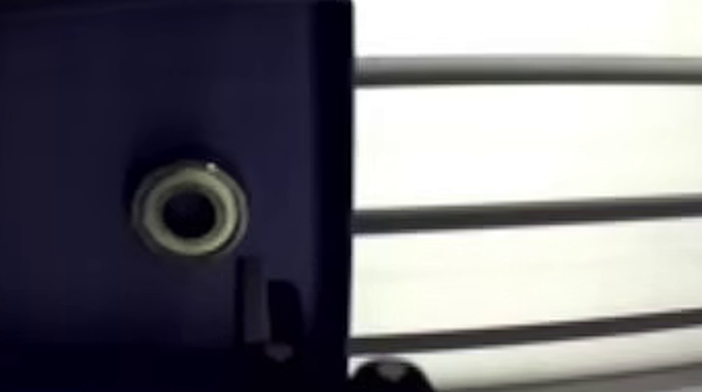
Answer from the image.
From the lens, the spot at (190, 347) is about 10 inches away.
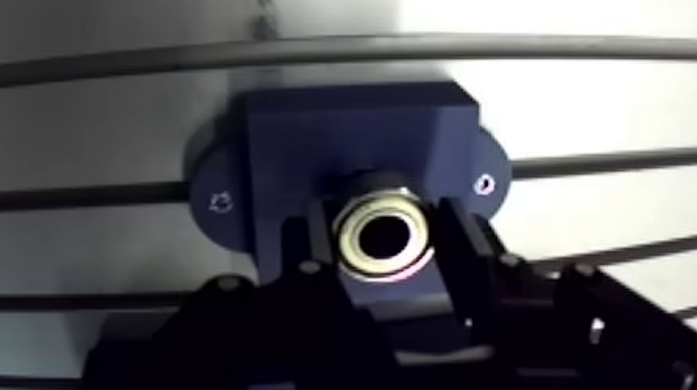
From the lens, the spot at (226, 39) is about 7 inches away.
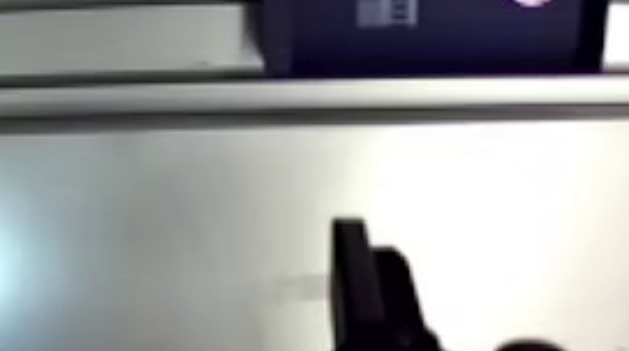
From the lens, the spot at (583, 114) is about 22 inches away.
